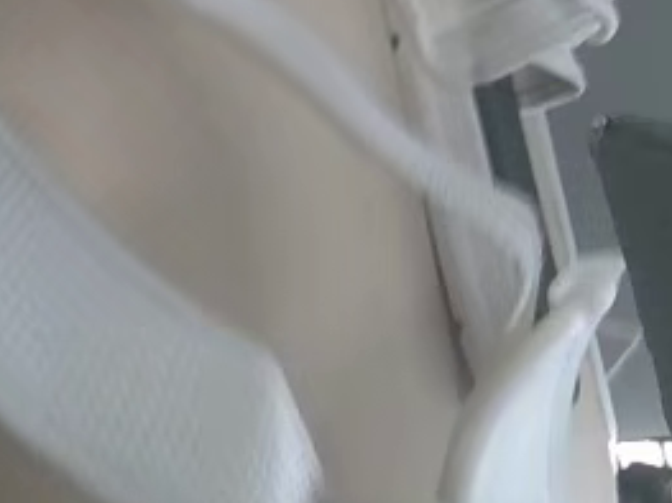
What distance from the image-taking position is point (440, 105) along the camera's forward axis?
335mm

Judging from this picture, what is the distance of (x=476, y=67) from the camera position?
0.330m

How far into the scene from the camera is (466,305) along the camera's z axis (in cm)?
33.0

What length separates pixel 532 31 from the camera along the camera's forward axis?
1.062ft
